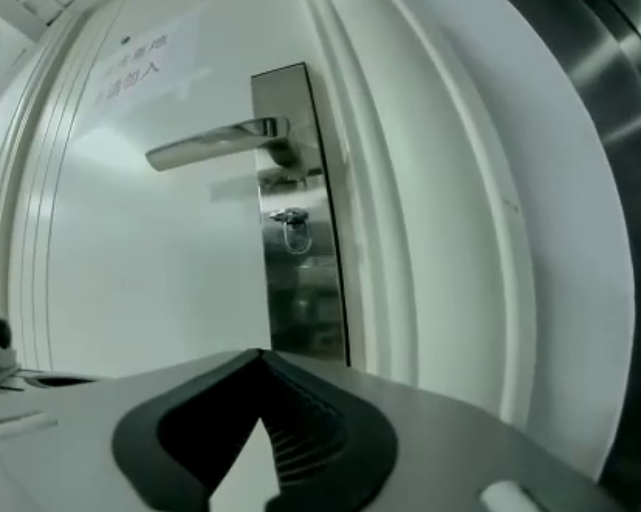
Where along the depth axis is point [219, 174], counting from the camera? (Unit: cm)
23.0 cm, roughly.
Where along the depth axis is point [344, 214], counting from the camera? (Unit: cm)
21.0 cm, roughly.
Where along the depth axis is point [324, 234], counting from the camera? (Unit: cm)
20.4 cm, roughly.
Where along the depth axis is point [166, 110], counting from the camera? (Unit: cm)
24.6 cm, roughly.
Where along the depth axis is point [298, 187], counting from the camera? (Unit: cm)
21.0 cm, roughly.
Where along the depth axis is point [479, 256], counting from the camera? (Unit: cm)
15.7 cm, roughly.
